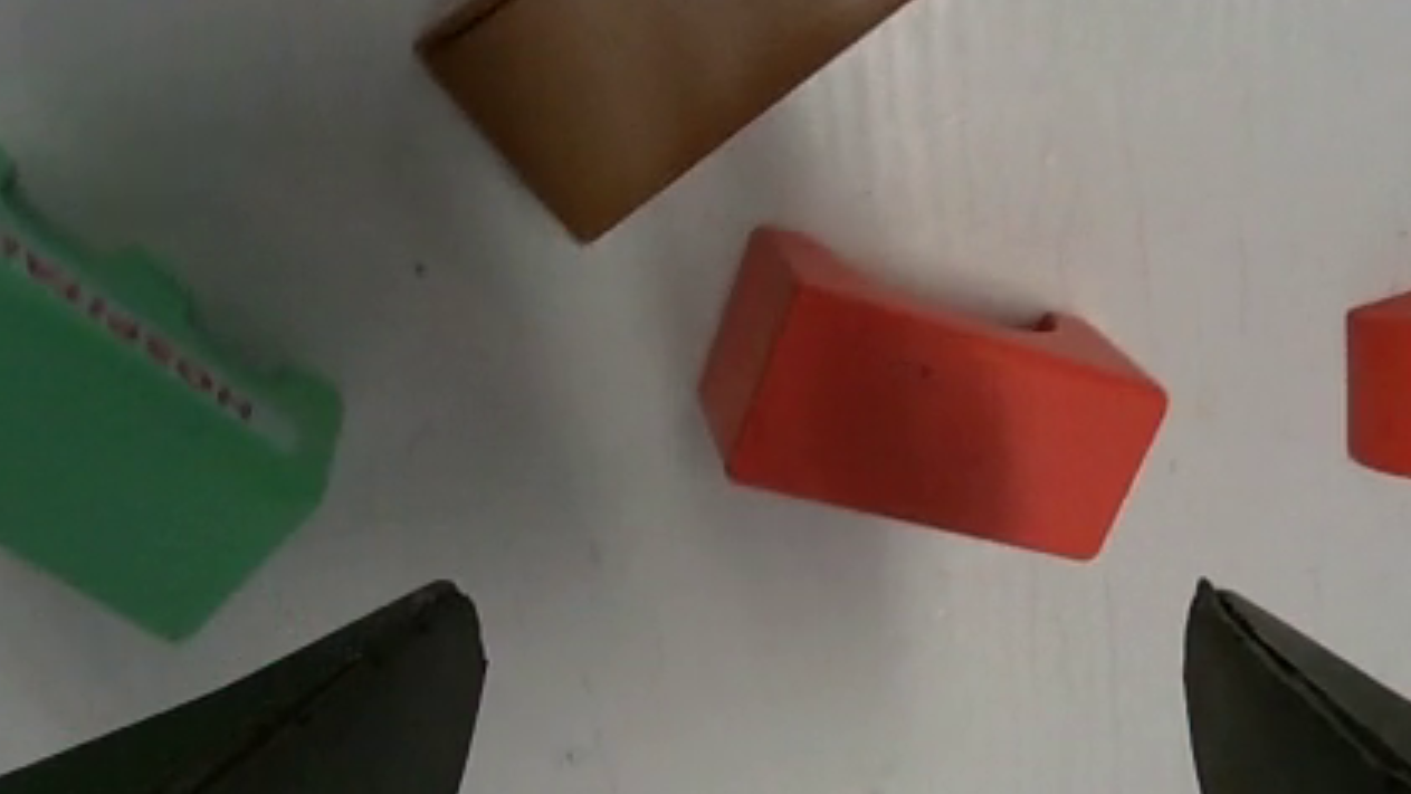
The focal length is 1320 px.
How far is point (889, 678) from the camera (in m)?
0.239
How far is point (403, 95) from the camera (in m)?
0.173
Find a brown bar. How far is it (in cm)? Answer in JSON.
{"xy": [678, 8], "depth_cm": 14.9}
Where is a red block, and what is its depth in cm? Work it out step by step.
Pixel: (866, 397)
Edge pixels: (897, 516), (957, 317)
Size in pixels = sqrt((957 - 897)^2 + (516 - 317)^2) = 208 px
Physical size: about 3.0 cm
Depth = focal length * physical size / size in pixels = 1320 * 3.0 / 208 = 19.0 cm
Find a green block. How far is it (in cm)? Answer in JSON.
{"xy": [25, 376], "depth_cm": 14.8}
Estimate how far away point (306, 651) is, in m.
0.116
